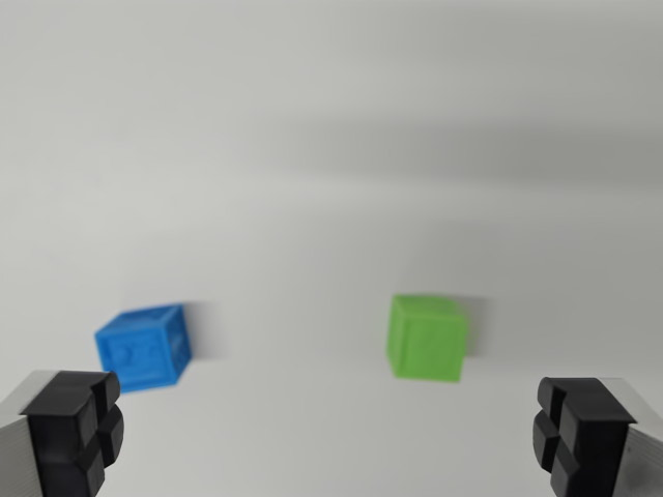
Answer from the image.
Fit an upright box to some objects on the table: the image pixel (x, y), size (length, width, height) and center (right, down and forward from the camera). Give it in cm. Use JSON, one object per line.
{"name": "blue block", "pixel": [146, 348], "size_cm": [5.7, 5.6, 5.9], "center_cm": [-14.8, 7.8, 43.5]}
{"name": "green block", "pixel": [427, 335], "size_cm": [5.8, 5.7, 5.3], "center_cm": [7.7, 7.1, 44.1]}

